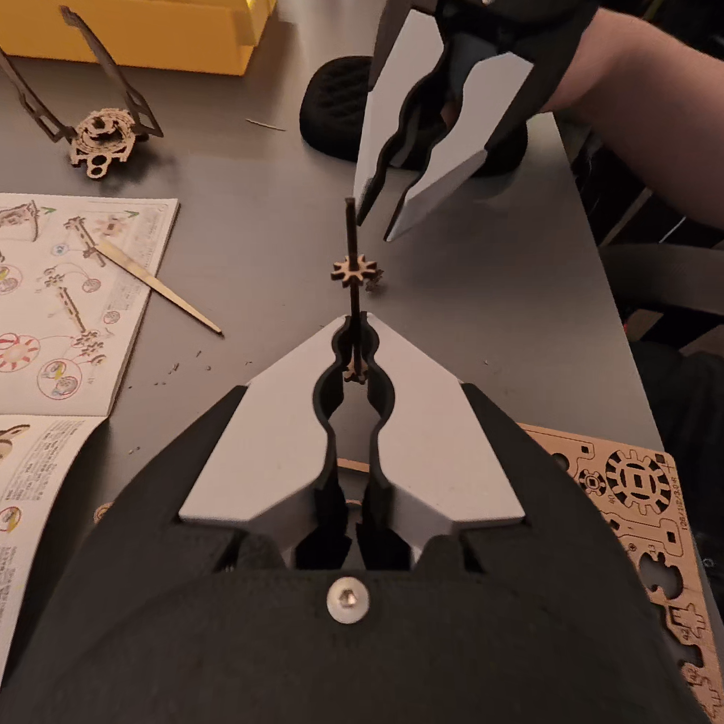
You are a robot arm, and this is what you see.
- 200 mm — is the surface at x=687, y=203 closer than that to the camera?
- No.
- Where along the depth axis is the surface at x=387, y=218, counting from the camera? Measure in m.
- Approximately 0.251 m.
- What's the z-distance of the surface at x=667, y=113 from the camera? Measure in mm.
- Approximately 240 mm.
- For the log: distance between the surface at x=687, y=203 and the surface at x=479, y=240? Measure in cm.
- Approximately 18.5 cm.
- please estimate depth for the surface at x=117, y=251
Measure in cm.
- Approximately 21.9 cm.
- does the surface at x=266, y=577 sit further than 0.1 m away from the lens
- No.
